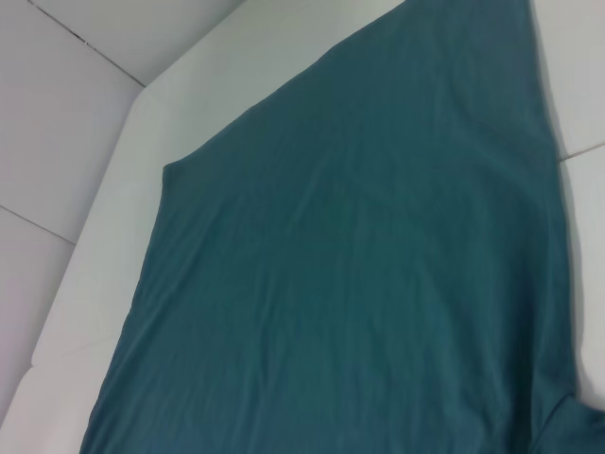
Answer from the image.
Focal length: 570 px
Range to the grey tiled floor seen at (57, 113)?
102.6 centimeters
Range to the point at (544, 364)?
29.5 centimeters
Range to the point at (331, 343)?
41.7 centimeters
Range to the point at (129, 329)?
65.4 centimeters
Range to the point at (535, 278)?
32.5 centimeters
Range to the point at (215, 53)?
95.2 centimeters
